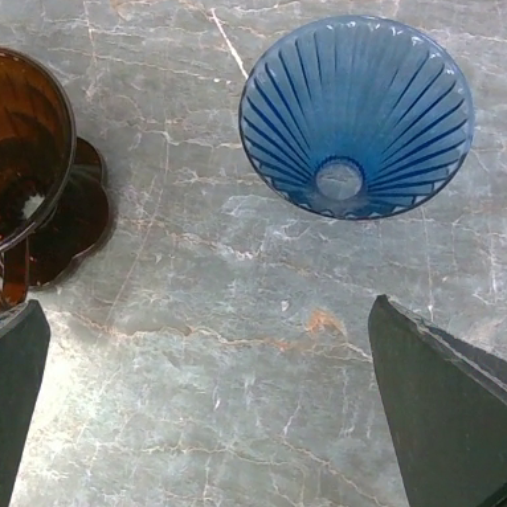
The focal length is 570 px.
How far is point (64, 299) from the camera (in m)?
0.313
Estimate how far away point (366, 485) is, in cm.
27.0
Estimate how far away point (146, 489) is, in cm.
28.2
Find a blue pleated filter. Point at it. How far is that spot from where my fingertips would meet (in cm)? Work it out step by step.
Where the fingertips would meet: pixel (206, 314), depth ≈ 15.0 cm
Blue pleated filter: pixel (358, 101), depth ≈ 27.5 cm
Ahead = object depth - fingertip depth = 27.5 - 15.0 = 12.5 cm
Right of the fingertips ≈ 7.1 cm
Down from the fingertips ≈ -8.8 cm
Distance = √(ahead² + right² + down²) = √(12.5² + 7.1² + (-8.8)²) = 16.9 cm
